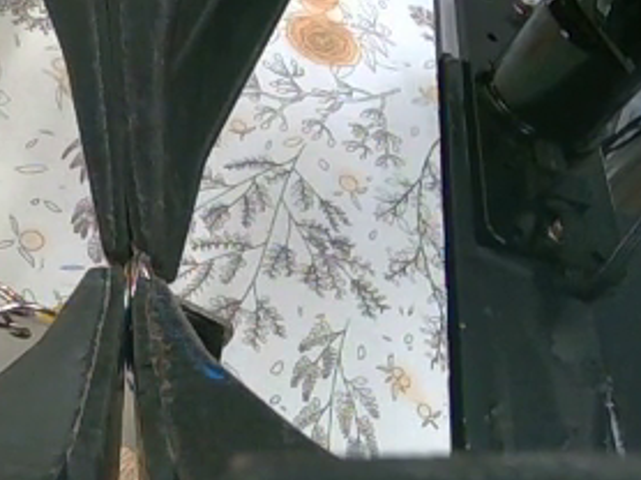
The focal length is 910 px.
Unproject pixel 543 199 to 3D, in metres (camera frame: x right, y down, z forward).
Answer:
(0.101, -0.019, 0.448)

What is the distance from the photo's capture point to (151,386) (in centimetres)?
9.4

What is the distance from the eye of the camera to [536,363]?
0.391 meters

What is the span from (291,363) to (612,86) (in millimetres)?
212

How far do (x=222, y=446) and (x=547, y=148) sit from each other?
1.353ft

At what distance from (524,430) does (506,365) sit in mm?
28

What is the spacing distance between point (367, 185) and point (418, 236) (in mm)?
32

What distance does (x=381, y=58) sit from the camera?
477 mm

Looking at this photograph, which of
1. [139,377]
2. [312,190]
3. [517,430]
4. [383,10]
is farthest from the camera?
[383,10]

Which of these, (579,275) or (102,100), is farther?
(579,275)

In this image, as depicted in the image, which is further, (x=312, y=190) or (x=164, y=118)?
(x=312, y=190)

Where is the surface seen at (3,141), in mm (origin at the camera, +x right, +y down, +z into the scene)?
(-126, -39, 345)

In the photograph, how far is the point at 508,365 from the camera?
1.261 feet

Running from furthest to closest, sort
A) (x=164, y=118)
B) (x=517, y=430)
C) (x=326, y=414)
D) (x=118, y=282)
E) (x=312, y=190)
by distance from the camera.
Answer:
(x=312, y=190)
(x=517, y=430)
(x=326, y=414)
(x=164, y=118)
(x=118, y=282)

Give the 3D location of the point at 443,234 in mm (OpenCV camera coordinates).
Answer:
(52, -3, 417)

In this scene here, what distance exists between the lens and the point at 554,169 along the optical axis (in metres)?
0.464

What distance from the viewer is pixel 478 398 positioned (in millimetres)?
368

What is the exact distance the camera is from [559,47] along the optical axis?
0.441 metres

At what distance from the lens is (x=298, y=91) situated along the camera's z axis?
1.430ft

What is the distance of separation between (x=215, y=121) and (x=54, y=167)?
7.27 inches

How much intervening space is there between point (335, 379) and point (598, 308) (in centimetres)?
14.2

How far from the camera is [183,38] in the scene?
162 mm

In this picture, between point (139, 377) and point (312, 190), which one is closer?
point (139, 377)
